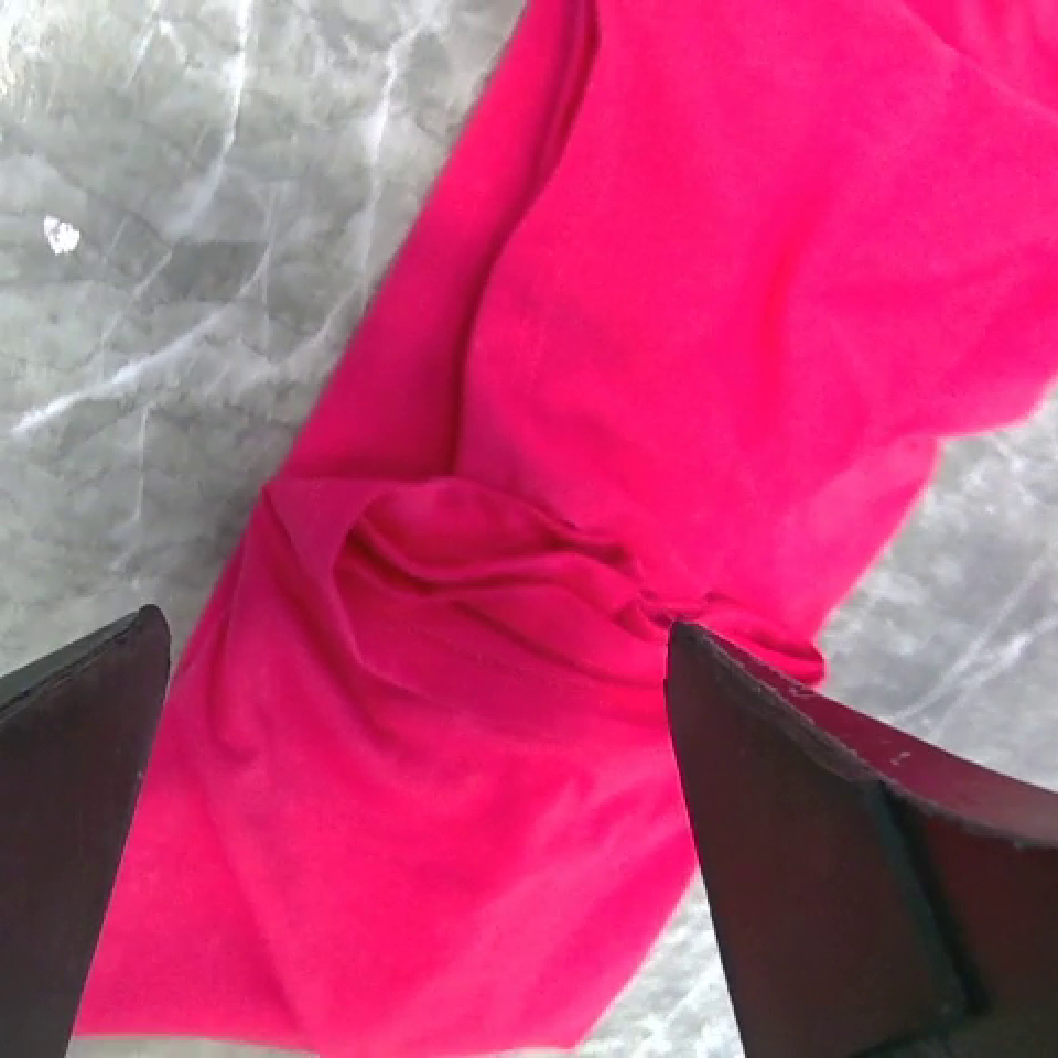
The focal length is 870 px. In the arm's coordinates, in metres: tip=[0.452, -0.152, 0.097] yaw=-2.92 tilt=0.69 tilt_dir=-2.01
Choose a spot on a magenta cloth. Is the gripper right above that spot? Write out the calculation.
Magenta cloth: pixel (743, 252)
Where the gripper would land: (305, 525)
Error right in the picture ≈ 0.127 m
Error up in the picture ≈ 0.060 m
Picture right, in the arm's axes = (cos(yaw), sin(yaw)) = (cos(-2.92), sin(-2.92)) = (-0.976, -0.220)
Picture up, in the arm's axes = (-sin(yaw), cos(yaw)) = (0.220, -0.976)
Move = error right × picture right + error up × picture up = 0.127 × (-0.976, -0.220) + 0.060 × (0.220, -0.976) = (-0.111, -0.086) m
New position = tip + move = (0.452, -0.152) + (-0.111, -0.086) = (0.341, -0.238) m
Distance to move = √((-0.111)² + (-0.086)²) = 0.140 m
Lined up (within 0.02 m)? 0.140 ≥ 0.02, so no
